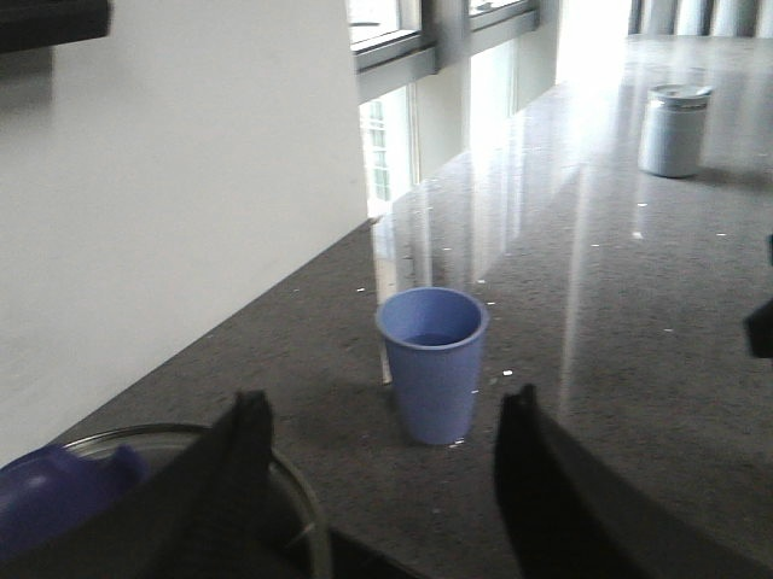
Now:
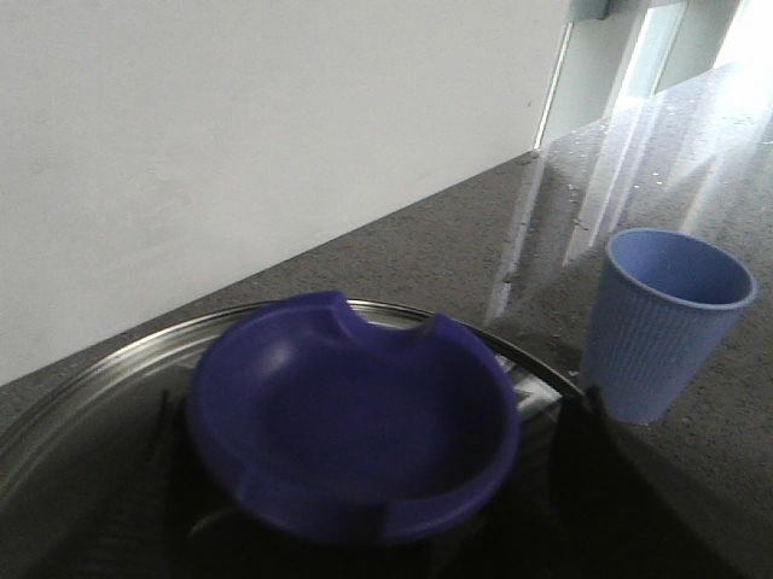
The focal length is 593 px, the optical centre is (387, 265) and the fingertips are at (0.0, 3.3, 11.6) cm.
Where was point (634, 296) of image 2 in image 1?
[399, 351]
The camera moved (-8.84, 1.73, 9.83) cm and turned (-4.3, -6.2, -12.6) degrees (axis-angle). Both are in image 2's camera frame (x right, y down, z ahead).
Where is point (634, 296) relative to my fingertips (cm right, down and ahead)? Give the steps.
In image 1: (399, 351)
Lens distortion: small
Corrected for the turn = (399, 351) rotated by (4.3, 6.2, 12.6) degrees = (449, 314)
Shift in x = 449 - 634 = -185 px
Pixels from centre = 449 - 387 = 62 px
Depth = (focal length * move right - pixels from centre * move ahead) / shift = (593 * (-8.84) - 62 * 9.83) / (-185) = (-5242.12 - 609.46) / (-185) = -5851.58 / (-185) = 31.6 cm
Right of the camera = (x - centre x) * depth / focal length = (634 - 387) * 31.6 / 593 = 13.2 cm
Down from the camera = (y - centre y) * depth / focal length = (296 - 265) * 31.6 / 593 = 1.7 cm
Offset = (right, down, depth) - fingertips = (13.2, 1.7, 31.6) - (0.0, 3.3, 11.6) = (13.2, -1.6, 20.0) cm
If I closed now, would that point be between the fingertips? no
